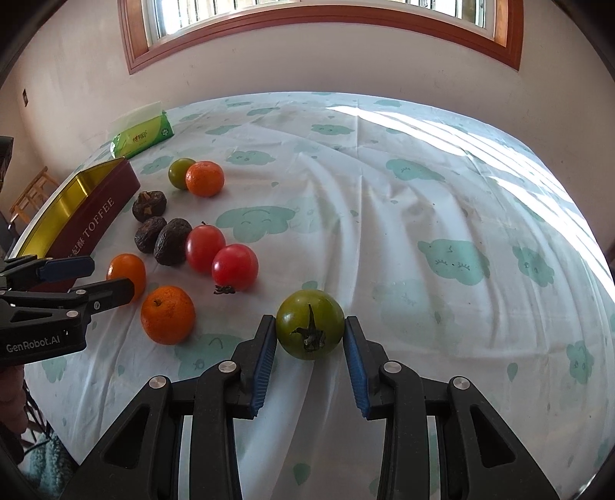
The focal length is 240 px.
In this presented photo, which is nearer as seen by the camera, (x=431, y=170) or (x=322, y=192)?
(x=322, y=192)

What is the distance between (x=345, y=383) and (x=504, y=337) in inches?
4.81

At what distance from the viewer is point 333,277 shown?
0.520 ft

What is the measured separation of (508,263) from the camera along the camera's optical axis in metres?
0.158

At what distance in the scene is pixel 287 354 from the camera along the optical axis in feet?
0.422

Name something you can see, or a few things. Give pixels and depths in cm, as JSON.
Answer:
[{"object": "green tomato", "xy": [309, 324], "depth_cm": 10.4}, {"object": "cloud-print tablecloth", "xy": [423, 215], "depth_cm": 19.2}]

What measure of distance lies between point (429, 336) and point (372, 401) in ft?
0.282

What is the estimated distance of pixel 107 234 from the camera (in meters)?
0.205

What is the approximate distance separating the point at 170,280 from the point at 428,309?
18.9 cm

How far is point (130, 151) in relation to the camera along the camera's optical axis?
330mm

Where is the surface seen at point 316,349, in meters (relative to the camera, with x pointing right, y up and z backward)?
(0.004, -0.041, -0.105)

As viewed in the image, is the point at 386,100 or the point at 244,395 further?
the point at 386,100

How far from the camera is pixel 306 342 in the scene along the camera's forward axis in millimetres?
103

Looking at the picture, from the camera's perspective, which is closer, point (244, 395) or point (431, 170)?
point (244, 395)

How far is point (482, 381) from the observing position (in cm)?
10.6

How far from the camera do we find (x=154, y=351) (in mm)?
129

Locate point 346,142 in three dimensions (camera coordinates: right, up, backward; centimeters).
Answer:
(5.0, 15.4, -28.2)

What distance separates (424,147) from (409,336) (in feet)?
0.919
